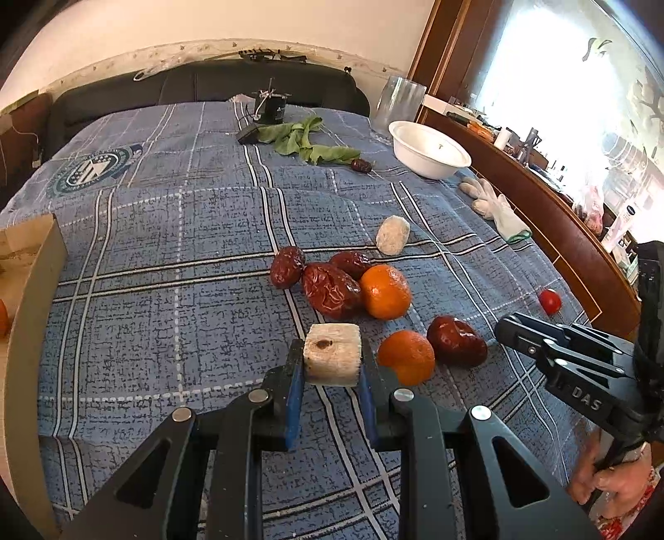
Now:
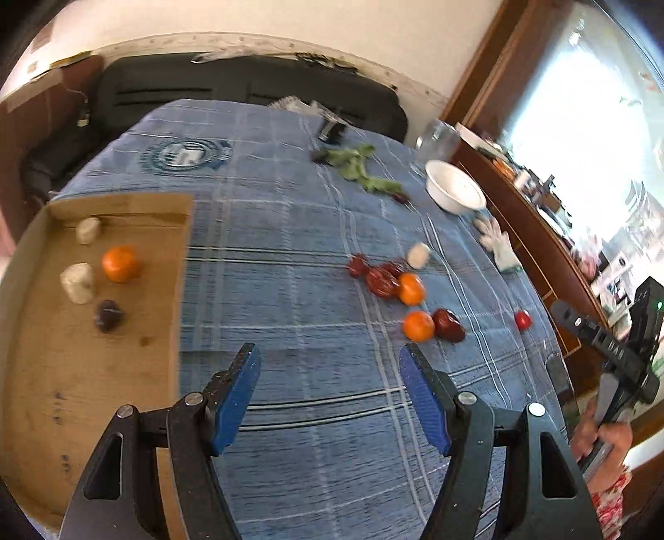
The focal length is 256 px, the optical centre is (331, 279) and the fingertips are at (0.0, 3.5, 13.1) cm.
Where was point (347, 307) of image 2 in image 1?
[269, 345]
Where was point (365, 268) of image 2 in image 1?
[298, 270]
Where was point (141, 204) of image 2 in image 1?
[13, 240]
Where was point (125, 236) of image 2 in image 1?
[8, 283]
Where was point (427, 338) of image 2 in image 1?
[424, 376]
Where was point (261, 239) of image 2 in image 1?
[145, 254]
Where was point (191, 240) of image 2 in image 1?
[60, 275]
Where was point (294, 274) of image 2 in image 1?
[183, 300]
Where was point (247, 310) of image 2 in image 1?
[110, 371]
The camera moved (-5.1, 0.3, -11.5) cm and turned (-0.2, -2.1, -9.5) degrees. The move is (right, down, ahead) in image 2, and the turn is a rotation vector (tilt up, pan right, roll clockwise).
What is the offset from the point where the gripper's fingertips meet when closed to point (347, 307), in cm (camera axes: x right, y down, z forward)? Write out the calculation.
Match in image 1: (269, 345)
Lens distortion: small
Corrected for the turn = (269, 345) rotated by (0.2, 2.1, 9.5) degrees = (269, 333)
Shift in x = 269 - 347 = -78 px
Pixels from centre = 269 - 331 = -62 px
Depth = (focal length * move right - pixels from centre * move ahead) / shift = (256 * (-5.1) - (-62) * (-11.5)) / (-78) = (-1305.6 - 713) / (-78) = -2018.6 / (-78) = 25.9 cm
Right of the camera = (x - centre x) * depth / focal length = (347 - 331) * 25.9 / 256 = 1.6 cm
Down from the camera = (y - centre y) * depth / focal length = (307 - 279) * 25.9 / 256 = 2.8 cm
Offset = (right, down, depth) - fingertips = (1.6, 2.8, 25.9) - (0.0, 3.5, 13.1) = (1.6, -0.7, 12.8) cm
Would closing now pinch that exact spot? no
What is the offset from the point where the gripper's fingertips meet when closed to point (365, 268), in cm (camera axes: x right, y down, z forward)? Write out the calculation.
Match in image 1: (298, 270)
Lens distortion: small
Corrected for the turn = (298, 270) rotated by (0.2, 2.1, 9.5) degrees = (309, 265)
Shift in x = 309 - 365 = -56 px
Pixels from centre = 309 - 331 = -22 px
Depth = (focal length * move right - pixels from centre * move ahead) / shift = (256 * (-5.1) - (-22) * (-11.5)) / (-56) = (-1305.6 - 253) / (-56) = -1558.6 / (-56) = 27.8 cm
Right of the camera = (x - centre x) * depth / focal length = (365 - 331) * 27.8 / 256 = 3.7 cm
Down from the camera = (y - centre y) * depth / focal length = (268 - 279) * 27.8 / 256 = -1.2 cm
Offset = (right, down, depth) - fingertips = (3.7, -1.2, 27.8) - (0.0, 3.5, 13.1) = (3.7, -4.7, 14.7) cm
Would closing now pinch that exact spot? no
